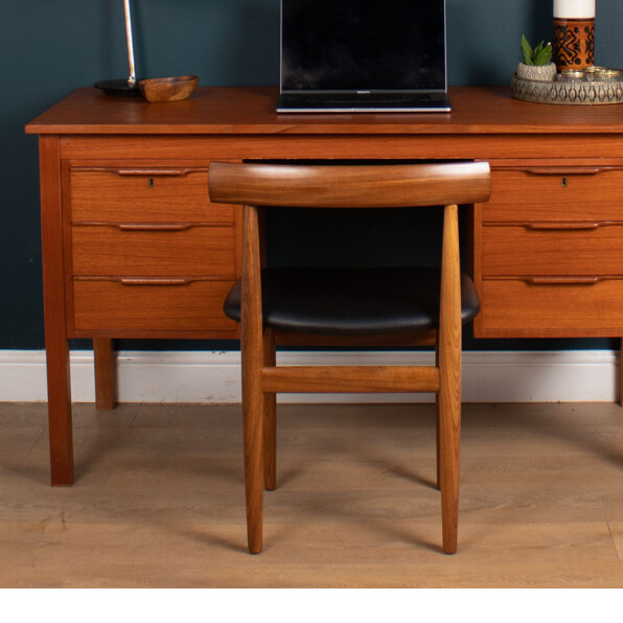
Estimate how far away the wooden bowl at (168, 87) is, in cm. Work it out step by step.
Edge pixels: (139, 90), (198, 84)
Physical span ≈ 13.8 cm
Apparent span = sqrt((198 - 139)^2 + (90 - 84)^2) = 59 px
Focal length ≈ 1170 px
Distance = focal length * physical span / apparent span = 1170 * 13.8 / 59 = 273.7 cm
